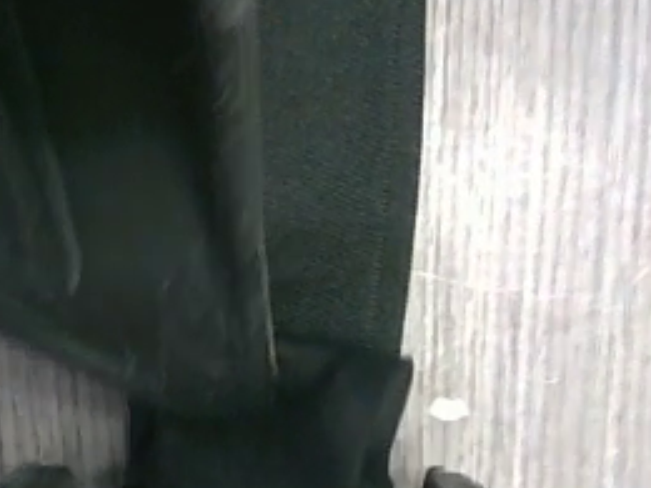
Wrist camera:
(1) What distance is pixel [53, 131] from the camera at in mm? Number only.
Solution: 90
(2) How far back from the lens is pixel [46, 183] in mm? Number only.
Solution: 95
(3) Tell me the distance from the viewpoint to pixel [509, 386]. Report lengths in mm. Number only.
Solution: 159
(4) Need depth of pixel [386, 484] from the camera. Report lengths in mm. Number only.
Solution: 139
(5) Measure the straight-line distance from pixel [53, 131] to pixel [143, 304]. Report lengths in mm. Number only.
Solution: 29
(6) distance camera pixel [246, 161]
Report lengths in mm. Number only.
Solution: 95
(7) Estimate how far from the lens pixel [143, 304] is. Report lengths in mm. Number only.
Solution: 113
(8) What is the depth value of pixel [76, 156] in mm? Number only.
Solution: 92
